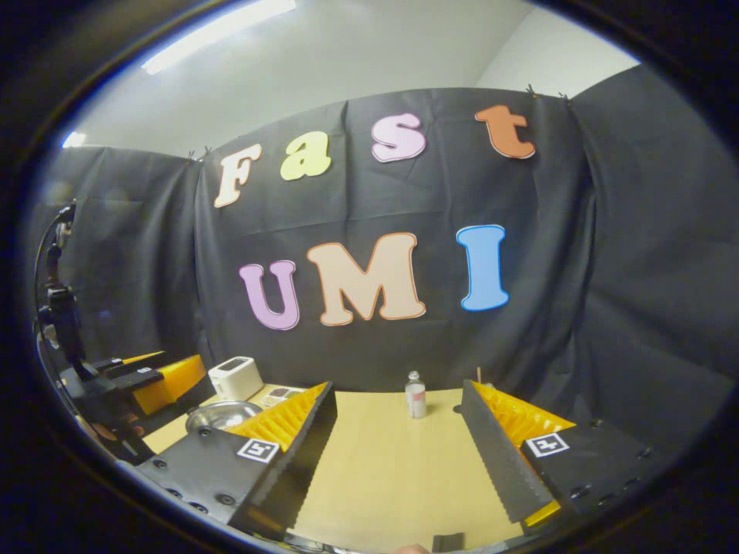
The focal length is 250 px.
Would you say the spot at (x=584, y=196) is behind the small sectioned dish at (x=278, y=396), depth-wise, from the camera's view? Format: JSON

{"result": false}

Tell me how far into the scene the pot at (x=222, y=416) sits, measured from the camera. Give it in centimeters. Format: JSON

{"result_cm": 61.7}

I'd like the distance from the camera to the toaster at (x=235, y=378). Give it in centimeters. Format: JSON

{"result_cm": 79.4}

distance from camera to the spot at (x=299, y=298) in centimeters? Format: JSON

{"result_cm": 85.5}

